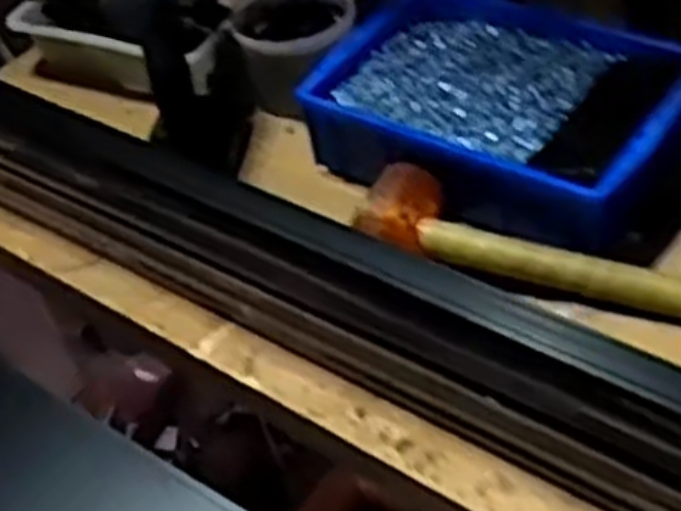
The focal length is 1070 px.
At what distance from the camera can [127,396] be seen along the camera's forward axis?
1.43 m

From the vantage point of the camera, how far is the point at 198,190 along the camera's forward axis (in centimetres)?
75.7

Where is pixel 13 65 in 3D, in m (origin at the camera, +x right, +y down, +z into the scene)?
(-0.346, -0.203, 1.162)

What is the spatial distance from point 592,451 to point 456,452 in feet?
0.37

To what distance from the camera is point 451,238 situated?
2.673 feet

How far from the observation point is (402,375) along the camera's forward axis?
28.70 inches

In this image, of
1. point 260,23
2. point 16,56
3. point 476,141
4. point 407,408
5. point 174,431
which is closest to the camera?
point 407,408

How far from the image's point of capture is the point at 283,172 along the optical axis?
3.161 feet

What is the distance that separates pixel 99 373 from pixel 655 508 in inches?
37.91

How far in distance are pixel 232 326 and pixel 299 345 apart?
6.3 cm

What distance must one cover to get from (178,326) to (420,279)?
0.841 ft

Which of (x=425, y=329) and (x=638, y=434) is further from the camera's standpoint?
(x=425, y=329)

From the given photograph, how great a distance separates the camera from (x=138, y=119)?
1.08 meters

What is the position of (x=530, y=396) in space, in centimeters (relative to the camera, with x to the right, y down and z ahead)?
(11.7, 8.7, 65.4)

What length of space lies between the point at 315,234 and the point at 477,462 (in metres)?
0.19

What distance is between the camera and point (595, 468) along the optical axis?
655 mm

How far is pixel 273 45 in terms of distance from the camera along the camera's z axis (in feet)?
3.26

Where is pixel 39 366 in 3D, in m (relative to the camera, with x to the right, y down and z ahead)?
(-0.497, 0.184, 1.822)

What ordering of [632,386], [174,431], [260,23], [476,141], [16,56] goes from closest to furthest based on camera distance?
[632,386]
[476,141]
[260,23]
[16,56]
[174,431]

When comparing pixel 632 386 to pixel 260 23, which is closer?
pixel 632 386

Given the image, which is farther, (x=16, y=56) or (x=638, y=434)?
(x=16, y=56)

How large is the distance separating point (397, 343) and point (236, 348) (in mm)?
162

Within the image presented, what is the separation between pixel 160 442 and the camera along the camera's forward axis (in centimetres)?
140.8
